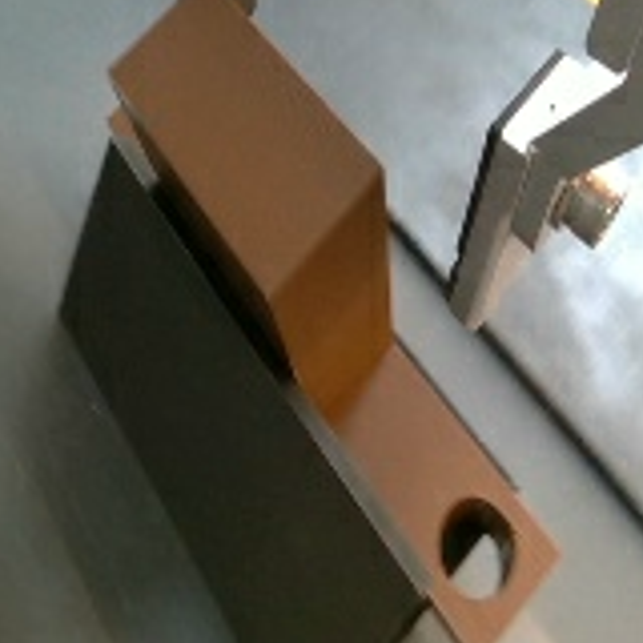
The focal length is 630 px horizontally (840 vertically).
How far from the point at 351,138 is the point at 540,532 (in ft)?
0.320

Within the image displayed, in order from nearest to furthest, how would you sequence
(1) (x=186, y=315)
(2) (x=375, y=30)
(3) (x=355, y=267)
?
(3) (x=355, y=267)
(1) (x=186, y=315)
(2) (x=375, y=30)

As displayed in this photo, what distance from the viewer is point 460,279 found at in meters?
0.162

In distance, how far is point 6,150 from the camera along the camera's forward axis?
228mm

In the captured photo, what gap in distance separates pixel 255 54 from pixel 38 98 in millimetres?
172

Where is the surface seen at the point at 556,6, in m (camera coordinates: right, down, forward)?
(0.158, -0.160, 0.420)

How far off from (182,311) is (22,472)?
0.049 m

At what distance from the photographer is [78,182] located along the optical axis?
24.1 cm

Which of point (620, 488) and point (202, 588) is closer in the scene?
point (202, 588)

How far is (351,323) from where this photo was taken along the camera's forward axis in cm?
15.5

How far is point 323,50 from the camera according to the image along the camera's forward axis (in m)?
0.432

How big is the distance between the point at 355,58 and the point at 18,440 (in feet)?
1.071

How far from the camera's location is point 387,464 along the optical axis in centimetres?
17.6

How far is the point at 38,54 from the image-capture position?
28.6 cm

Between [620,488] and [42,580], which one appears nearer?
[42,580]

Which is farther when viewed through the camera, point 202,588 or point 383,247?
point 202,588

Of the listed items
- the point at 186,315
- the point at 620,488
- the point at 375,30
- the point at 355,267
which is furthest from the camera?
the point at 375,30

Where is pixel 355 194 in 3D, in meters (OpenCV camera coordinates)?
(0.006, -0.018, 0.120)

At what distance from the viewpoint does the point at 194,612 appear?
6.19 inches

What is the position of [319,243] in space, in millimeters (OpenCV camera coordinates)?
(0, -11, 120)

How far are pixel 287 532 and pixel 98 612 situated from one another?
0.148 ft

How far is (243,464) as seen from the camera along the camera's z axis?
0.501ft

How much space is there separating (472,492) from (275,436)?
2.38 inches
